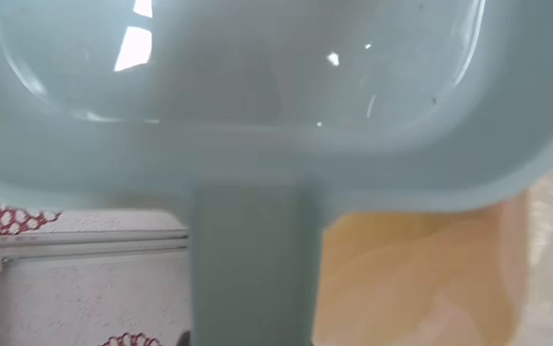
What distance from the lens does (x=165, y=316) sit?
0.748 metres

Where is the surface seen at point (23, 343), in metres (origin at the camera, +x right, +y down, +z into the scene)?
(-0.373, 0.231, 0.589)

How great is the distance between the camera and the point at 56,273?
0.685 m

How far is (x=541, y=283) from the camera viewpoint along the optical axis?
163 mm

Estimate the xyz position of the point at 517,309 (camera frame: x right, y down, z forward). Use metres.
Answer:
(0.089, 0.046, 0.164)

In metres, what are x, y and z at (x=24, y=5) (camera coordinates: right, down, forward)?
(-0.049, -0.030, 0.071)

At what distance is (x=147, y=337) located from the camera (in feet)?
2.312

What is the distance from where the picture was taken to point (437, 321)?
0.197m

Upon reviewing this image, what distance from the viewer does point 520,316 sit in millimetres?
164

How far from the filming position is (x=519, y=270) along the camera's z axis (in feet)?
0.543

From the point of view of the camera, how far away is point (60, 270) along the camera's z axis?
0.693m

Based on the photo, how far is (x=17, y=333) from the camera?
59.4 centimetres
